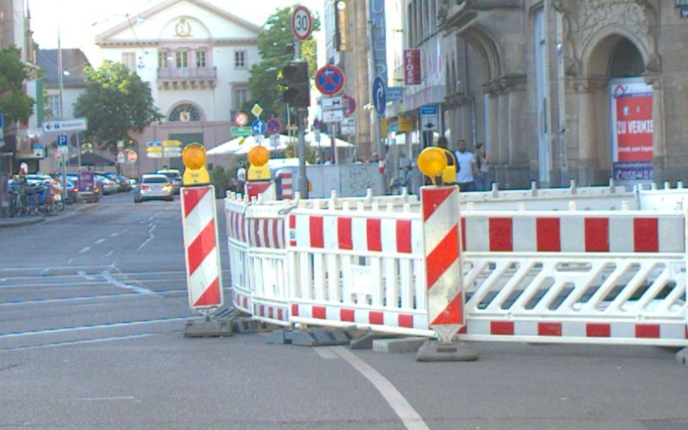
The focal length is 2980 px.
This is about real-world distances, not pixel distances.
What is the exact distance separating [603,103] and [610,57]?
2.71 feet

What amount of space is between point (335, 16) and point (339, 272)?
2528 centimetres

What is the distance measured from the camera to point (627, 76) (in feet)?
173

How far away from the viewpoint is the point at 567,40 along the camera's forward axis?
62.3 meters

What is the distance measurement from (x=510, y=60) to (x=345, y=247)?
45175 millimetres

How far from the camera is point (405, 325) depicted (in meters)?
22.7

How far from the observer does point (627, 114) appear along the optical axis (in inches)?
2084

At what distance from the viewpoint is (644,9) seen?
170 ft

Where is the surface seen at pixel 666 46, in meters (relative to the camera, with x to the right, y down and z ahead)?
(5.58, -2.89, 51.65)

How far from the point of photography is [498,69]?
77.2 meters

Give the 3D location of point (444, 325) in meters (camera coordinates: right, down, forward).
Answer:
(0.76, 0.82, 22.44)

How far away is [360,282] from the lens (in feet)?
76.5

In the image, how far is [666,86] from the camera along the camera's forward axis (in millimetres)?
52546

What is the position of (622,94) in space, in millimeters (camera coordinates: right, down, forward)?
(4910, -2121, 52840)

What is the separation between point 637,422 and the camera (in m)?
16.9

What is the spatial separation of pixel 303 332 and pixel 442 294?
1.79m

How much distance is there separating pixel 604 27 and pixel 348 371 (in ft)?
107
